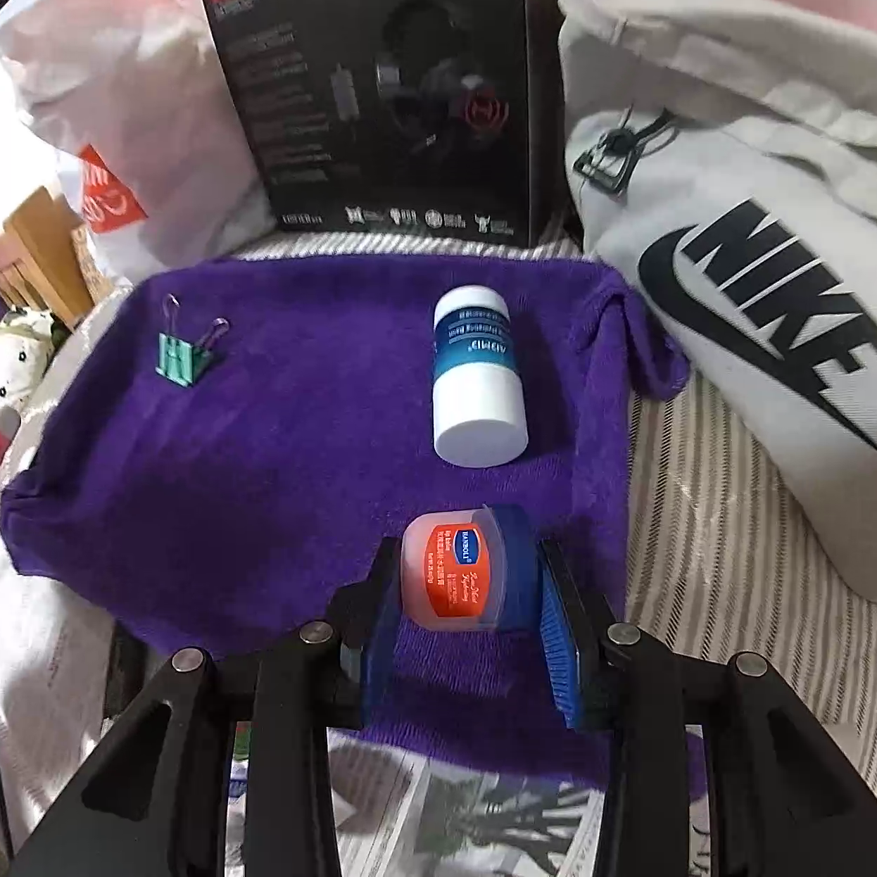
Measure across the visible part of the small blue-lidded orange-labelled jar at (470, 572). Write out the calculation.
Actual size ~ 3.2 cm
Edge pixels: (470, 509), (470, 630)
Size in pixels = 630 - 509 = 121 px
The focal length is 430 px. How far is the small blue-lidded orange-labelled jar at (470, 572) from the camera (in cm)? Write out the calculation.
Depth = focal length * actual size / size in pixels = 430 * 3.2 / 121 = 11.4 cm
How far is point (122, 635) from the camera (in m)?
0.140
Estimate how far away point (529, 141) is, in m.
0.200
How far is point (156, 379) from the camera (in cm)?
22.9
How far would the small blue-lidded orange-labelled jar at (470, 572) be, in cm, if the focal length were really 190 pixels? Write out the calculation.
Depth = focal length * actual size / size in pixels = 190 * 3.2 / 121 = 5.0 cm
